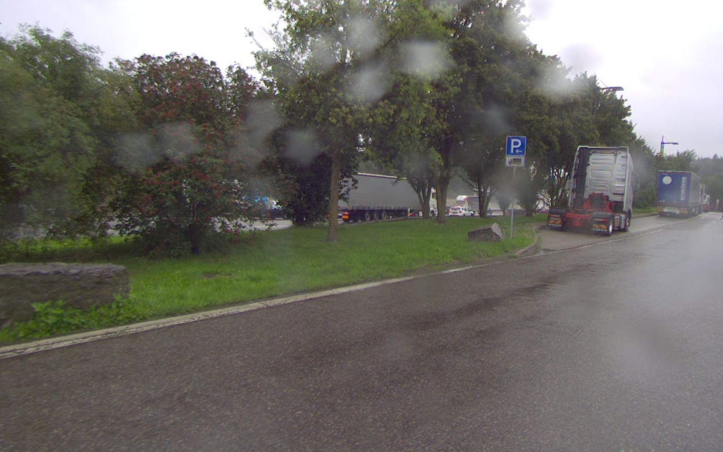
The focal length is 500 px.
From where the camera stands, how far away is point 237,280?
24.8 ft

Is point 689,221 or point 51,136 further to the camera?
point 689,221

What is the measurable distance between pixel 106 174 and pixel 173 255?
209cm

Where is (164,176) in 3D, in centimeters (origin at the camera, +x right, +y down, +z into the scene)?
(-383, -92, 970)

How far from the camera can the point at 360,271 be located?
8.98 m

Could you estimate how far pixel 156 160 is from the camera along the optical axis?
10448mm

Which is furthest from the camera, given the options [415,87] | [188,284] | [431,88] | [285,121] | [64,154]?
[285,121]

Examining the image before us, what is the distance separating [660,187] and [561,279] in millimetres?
43268

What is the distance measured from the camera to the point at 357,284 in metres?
8.45

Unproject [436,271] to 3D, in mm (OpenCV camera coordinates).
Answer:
(1443, 823, 9563)

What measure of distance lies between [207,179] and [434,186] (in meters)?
12.3

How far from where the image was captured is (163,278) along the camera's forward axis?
786cm

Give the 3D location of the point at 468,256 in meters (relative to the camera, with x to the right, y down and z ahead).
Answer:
(2.63, 0.71, 12.25)

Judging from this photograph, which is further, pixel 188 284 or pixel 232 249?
pixel 232 249

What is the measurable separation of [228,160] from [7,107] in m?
3.84

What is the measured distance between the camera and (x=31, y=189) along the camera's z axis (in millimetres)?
7600

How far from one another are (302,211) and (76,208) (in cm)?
841

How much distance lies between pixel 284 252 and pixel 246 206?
1.36 meters

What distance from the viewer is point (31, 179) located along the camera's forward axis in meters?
7.75

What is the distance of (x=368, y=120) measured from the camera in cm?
1123

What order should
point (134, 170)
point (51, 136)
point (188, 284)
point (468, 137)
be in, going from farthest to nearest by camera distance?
point (468, 137) > point (134, 170) > point (51, 136) > point (188, 284)

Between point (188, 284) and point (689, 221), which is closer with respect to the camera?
point (188, 284)

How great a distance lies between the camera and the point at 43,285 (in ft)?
17.3
